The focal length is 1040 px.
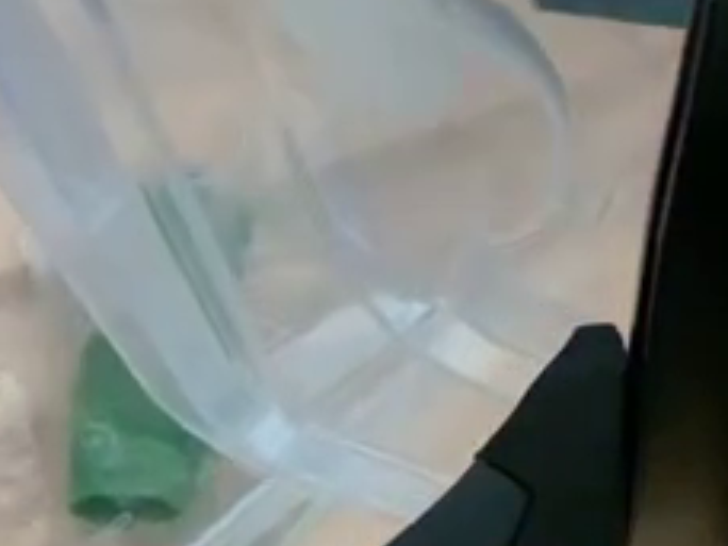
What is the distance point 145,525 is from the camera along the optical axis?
0.370 metres

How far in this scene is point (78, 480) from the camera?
1.206 feet

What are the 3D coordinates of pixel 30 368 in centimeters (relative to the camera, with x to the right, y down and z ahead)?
(-11.0, 3.1, 37.5)

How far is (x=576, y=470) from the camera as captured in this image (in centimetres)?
7.2

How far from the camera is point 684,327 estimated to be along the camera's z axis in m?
0.068

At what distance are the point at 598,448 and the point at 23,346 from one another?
32.9 centimetres

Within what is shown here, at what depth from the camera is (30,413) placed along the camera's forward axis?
1.216ft

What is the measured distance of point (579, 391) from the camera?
8.7 centimetres

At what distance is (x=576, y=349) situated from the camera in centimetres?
9.8

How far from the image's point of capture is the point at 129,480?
371 mm

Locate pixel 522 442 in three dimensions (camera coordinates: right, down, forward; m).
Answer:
(0.012, 0.013, 0.078)

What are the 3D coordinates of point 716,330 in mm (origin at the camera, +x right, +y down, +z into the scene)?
(24, 4, 67)

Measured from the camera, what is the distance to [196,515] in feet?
1.227
